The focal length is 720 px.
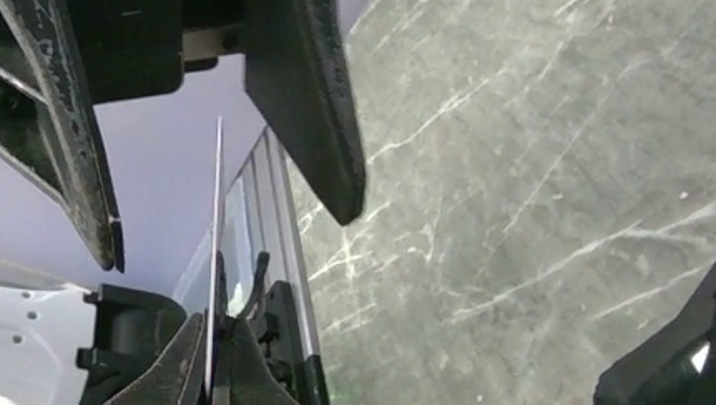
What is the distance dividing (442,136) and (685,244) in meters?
0.182

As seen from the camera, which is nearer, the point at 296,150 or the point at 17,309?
the point at 296,150

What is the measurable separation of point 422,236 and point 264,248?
0.229 metres

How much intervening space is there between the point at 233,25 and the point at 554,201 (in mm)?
190

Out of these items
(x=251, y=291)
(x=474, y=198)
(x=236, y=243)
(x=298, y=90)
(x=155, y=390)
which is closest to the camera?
(x=155, y=390)

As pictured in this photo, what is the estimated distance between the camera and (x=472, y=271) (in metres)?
0.377

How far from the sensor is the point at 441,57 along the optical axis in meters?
0.467

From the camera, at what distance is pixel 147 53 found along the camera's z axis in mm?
198

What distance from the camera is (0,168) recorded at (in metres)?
0.662

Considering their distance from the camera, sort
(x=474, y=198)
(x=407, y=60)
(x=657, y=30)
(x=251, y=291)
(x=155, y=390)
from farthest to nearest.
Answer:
1. (x=251, y=291)
2. (x=407, y=60)
3. (x=474, y=198)
4. (x=657, y=30)
5. (x=155, y=390)

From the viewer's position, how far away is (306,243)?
560 mm

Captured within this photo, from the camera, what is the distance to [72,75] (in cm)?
13.8

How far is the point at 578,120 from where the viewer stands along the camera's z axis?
1.141 ft

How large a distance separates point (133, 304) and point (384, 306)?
157mm

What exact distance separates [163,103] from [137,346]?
0.988ft

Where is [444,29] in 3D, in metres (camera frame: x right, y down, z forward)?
(0.052, -0.109, 0.475)

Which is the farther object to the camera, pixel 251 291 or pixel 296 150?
pixel 251 291

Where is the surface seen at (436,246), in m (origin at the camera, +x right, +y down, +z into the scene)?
(0.042, 0.025, 0.412)

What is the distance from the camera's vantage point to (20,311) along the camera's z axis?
1.305ft

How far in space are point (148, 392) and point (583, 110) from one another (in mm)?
291

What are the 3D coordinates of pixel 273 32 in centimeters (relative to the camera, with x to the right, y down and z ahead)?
(-2.1, -4.1, 17.7)

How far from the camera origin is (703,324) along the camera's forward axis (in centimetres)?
25.0

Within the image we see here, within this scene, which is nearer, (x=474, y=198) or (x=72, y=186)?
(x=72, y=186)
